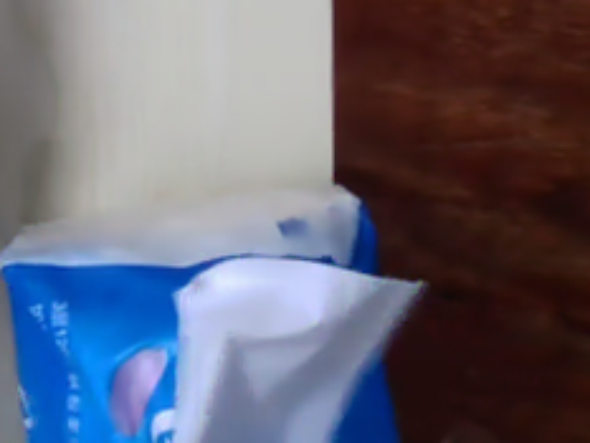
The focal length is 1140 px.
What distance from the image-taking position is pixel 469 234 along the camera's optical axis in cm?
59.8

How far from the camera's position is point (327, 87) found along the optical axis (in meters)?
0.325

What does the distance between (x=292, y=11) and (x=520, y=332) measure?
327mm

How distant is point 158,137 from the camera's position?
12.72 inches

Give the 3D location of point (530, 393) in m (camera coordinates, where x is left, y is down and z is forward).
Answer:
(-0.119, 0.088, 0.609)

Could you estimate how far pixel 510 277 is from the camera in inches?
23.69

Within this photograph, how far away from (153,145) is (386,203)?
284mm

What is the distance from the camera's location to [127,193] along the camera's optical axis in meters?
0.324

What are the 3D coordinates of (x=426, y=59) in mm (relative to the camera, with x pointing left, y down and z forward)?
(-66, -82, 587)

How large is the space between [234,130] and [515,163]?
300 mm

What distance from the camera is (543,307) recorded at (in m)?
0.604

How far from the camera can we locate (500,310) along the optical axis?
0.603 m

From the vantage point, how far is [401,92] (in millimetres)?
588

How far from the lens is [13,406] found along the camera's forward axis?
0.330m

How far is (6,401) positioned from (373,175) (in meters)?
0.300

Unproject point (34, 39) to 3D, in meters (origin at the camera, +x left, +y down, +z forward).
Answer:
(0.074, -0.052, 0.317)

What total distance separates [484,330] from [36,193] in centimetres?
33.5
